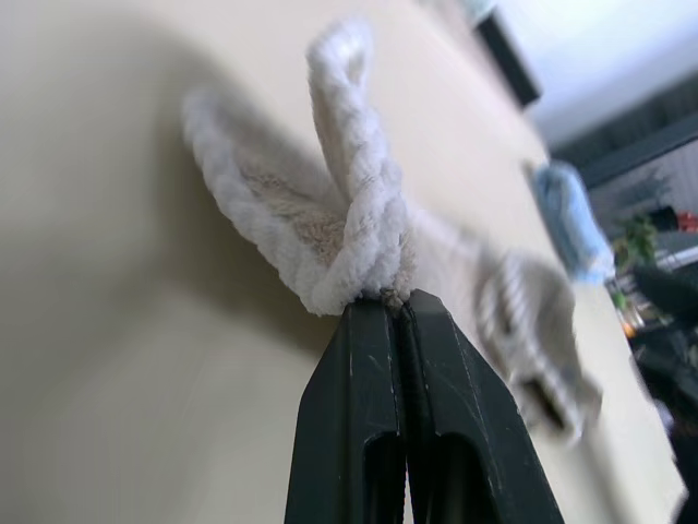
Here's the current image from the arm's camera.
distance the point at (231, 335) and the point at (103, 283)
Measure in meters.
approx. 0.035 m
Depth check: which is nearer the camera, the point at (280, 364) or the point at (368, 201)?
the point at (368, 201)
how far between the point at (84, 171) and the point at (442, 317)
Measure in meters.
approx. 0.093 m
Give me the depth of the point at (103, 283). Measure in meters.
approx. 0.099 m
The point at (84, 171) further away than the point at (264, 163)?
no
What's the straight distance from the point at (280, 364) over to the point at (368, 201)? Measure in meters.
approx. 0.064 m
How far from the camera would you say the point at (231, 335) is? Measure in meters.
approx. 0.119 m
